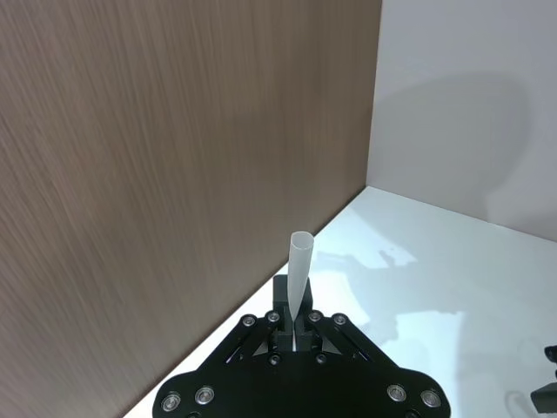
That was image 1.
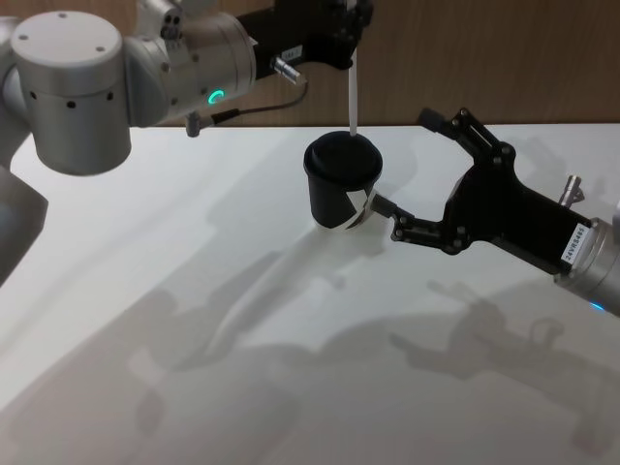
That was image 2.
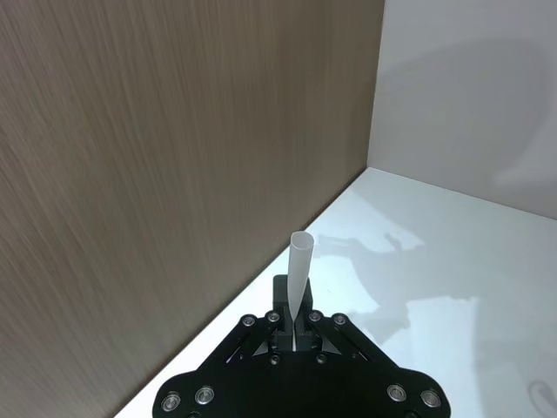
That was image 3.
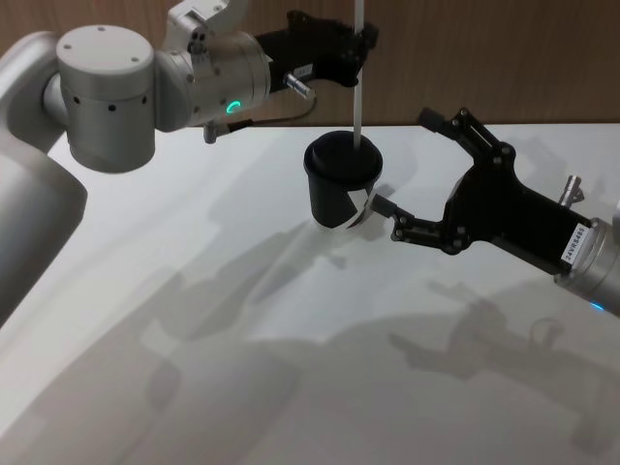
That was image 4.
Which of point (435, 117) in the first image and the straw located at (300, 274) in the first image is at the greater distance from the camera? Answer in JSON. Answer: {"answer": "point (435, 117) in the first image"}
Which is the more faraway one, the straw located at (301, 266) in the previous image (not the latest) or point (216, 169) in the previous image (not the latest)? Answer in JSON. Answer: {"answer": "point (216, 169) in the previous image (not the latest)"}
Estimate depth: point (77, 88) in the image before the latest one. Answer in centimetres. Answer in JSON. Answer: {"answer_cm": 22}
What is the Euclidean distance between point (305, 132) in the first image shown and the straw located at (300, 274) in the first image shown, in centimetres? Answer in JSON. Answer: {"answer_cm": 39}
